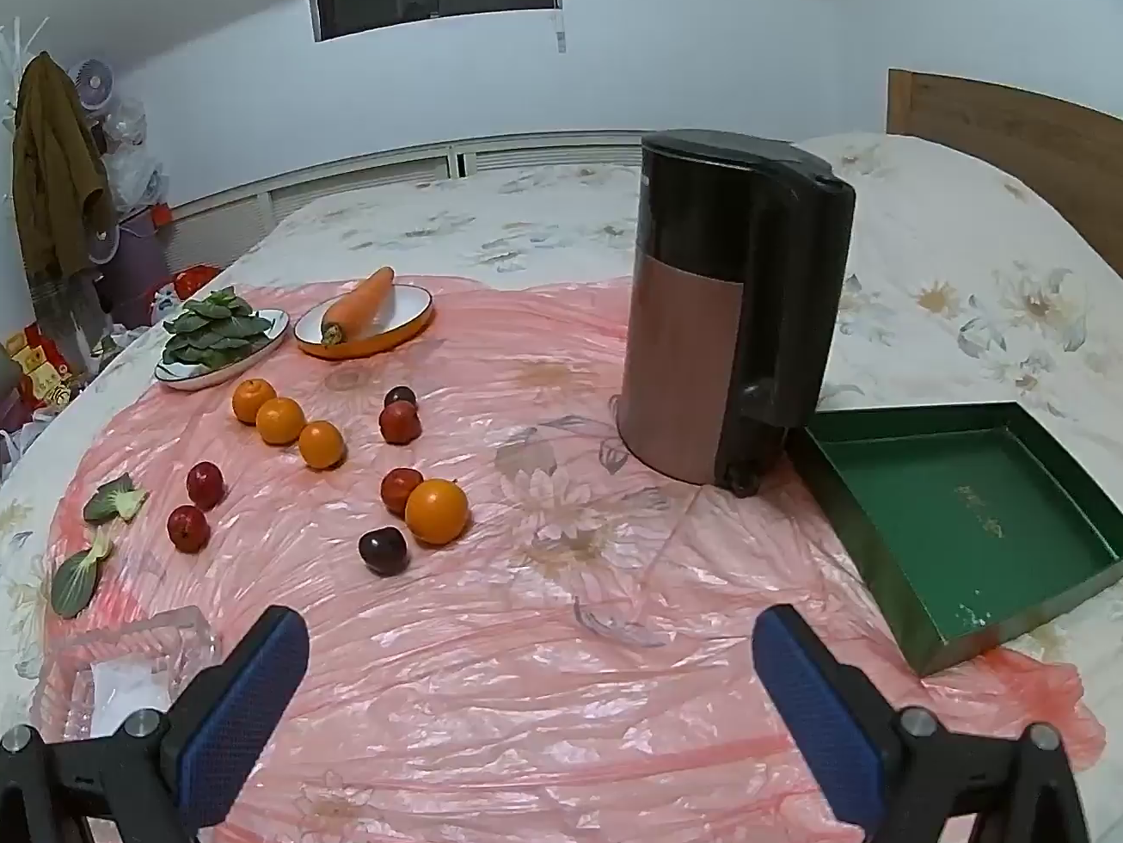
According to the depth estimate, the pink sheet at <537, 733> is 21.3 centimetres from the camera.
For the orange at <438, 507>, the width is 4.1 centimetres.
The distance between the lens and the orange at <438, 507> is 31.9 centimetres.
